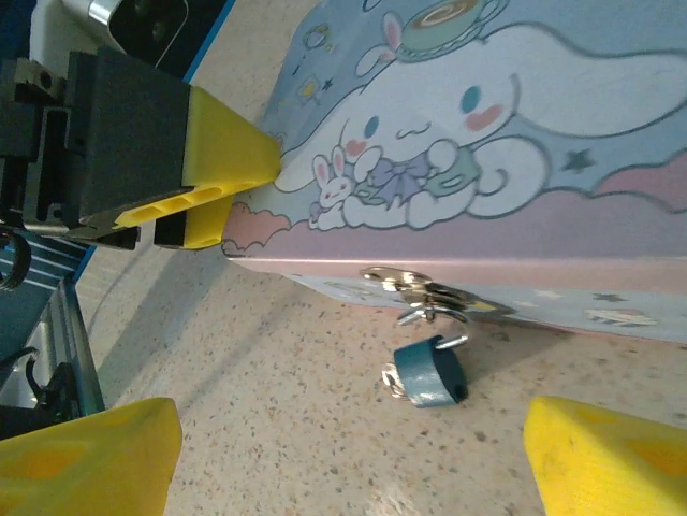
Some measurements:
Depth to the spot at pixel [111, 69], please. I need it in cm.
13.8 cm.
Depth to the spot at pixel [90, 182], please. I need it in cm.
13.5 cm.
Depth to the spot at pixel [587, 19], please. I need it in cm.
9.2 cm.
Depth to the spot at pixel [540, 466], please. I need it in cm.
8.8 cm.
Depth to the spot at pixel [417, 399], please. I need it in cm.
15.9 cm.
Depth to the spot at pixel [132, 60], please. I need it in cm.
13.9 cm.
